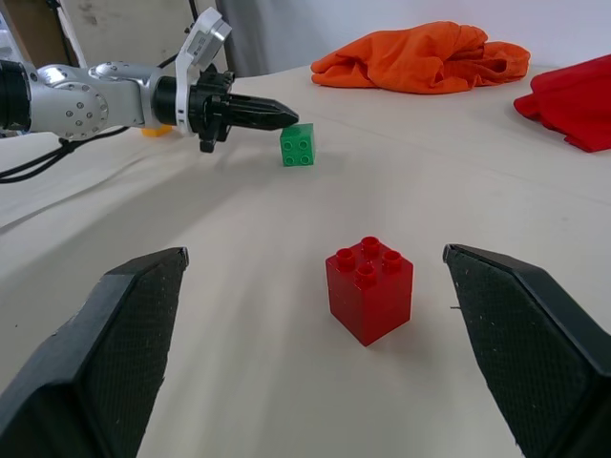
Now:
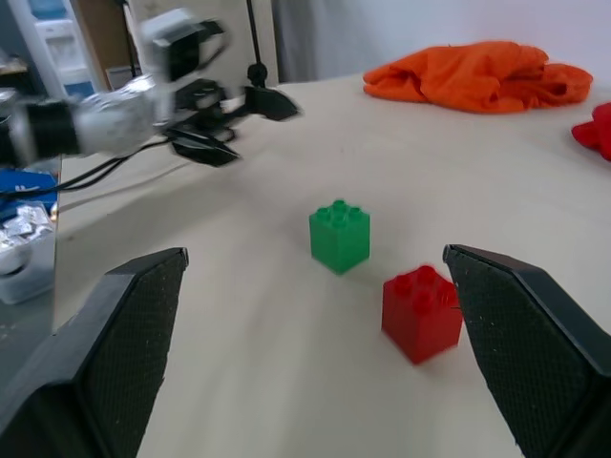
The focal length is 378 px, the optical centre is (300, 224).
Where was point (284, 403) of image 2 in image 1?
[226, 403]
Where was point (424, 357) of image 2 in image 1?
[375, 337]
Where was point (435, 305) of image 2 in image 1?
[380, 280]
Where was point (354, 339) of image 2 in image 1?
[303, 326]
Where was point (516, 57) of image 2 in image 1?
[456, 37]
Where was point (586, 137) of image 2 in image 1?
[527, 109]
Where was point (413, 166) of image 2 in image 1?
[362, 148]
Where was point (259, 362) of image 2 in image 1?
[199, 361]
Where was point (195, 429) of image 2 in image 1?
hidden
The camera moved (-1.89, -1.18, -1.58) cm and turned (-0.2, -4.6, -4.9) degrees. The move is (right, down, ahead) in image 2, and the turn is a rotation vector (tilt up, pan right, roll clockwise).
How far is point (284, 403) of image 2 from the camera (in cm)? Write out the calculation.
In image 1: (226, 403)
Lens distortion: small
With the camera's turn undone = (226, 403) rotated by (0.2, 4.6, 4.9) degrees = (242, 393)
Shift in x = 242 - 284 = -42 px
Pixels from centre = 242 - 300 = -58 px
Depth = (focal length * move right - pixels from centre * move ahead) / shift = (378 * (-1.89) - (-58) * (-1.58)) / (-42) = (-714.42 - 91.64) / (-42) = -806.06 / (-42) = 19.2 cm
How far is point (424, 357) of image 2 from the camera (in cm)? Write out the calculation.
In image 1: (375, 337)
Lens distortion: small
With the camera's turn undone = (375, 337) rotated by (0.2, 4.6, 4.9) degrees = (397, 345)
Shift in x = 397 - 424 = -27 px
Pixels from centre = 397 - 300 = 97 px
Depth = (focal length * move right - pixels from centre * move ahead) / shift = (378 * (-1.89) - 97 * (-1.58)) / (-27) = (-714.42 - (-153.26)) / (-27) = -561.16 / (-27) = 20.8 cm
